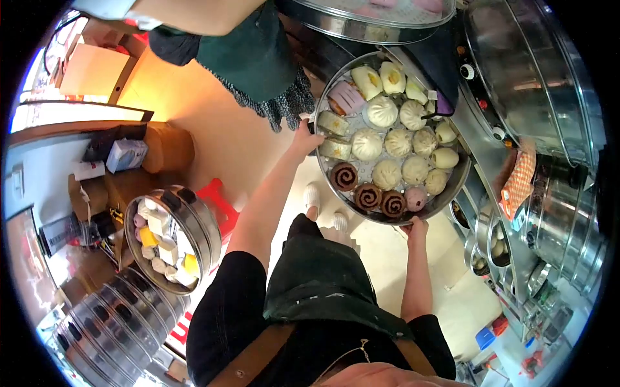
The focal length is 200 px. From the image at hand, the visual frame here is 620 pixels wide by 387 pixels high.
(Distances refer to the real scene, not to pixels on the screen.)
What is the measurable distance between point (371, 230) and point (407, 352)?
1.045 m

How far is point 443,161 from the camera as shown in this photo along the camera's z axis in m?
0.514

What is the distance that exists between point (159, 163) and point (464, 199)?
1.664 metres

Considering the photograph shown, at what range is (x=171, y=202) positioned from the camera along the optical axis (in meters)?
0.650

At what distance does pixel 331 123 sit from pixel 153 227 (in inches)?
32.78

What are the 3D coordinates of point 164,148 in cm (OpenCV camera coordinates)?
(-81.3, -26.8, 88.2)

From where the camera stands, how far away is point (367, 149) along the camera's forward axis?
1.735 ft

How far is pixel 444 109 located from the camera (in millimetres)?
366

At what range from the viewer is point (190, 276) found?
67.2cm

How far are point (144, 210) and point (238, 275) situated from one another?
30.96 inches

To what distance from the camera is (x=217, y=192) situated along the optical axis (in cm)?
123.6

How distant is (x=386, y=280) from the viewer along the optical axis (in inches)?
54.47

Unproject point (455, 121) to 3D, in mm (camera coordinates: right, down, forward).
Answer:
(374, -187, 373)

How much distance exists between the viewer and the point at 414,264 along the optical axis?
44.9 centimetres

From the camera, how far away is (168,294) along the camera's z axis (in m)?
0.774

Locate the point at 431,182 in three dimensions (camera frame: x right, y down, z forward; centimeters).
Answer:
(39.6, -4.2, 55.1)

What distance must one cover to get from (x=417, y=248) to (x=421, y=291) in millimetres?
120

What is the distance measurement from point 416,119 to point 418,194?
0.231 m
